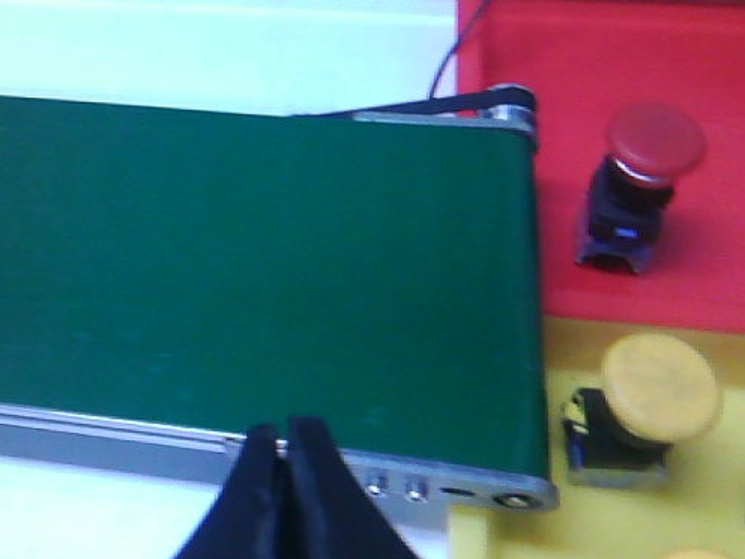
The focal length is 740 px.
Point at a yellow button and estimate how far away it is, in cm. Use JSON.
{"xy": [660, 385], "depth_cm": 24.9}
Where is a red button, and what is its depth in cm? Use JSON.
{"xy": [655, 138], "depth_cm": 30.1}
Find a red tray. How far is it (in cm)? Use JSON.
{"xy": [606, 24], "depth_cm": 44.0}
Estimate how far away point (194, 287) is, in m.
0.288
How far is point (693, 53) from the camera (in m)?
0.424
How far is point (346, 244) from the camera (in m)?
0.295
